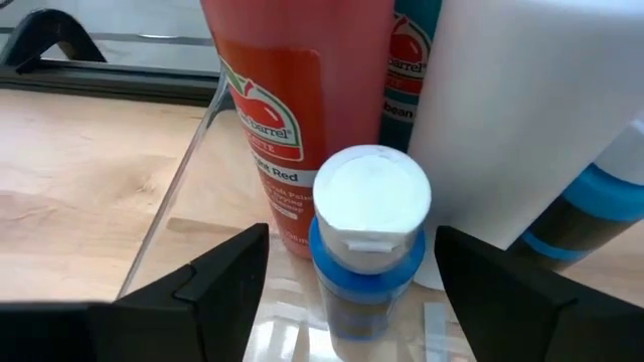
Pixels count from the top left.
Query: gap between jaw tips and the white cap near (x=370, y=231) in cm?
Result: 3.8 centimeters
